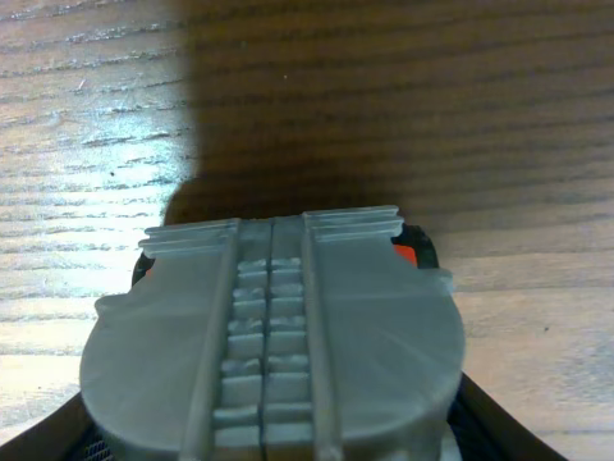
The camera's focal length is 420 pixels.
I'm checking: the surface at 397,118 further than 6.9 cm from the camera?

yes

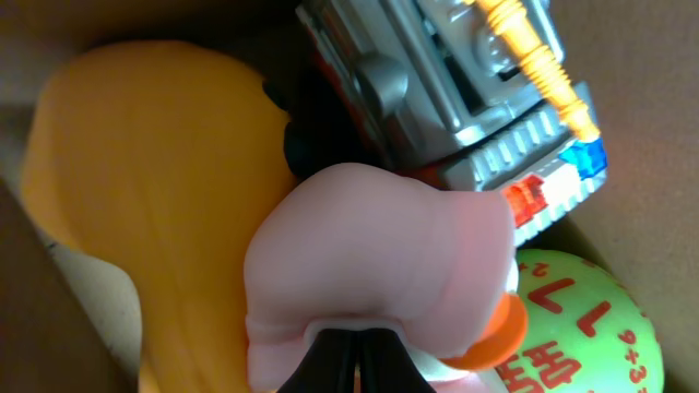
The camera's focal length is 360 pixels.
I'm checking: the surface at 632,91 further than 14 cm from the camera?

no

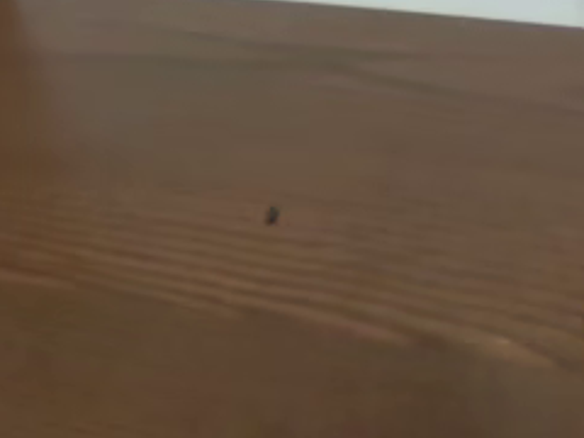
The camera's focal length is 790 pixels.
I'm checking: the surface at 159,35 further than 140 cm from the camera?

no

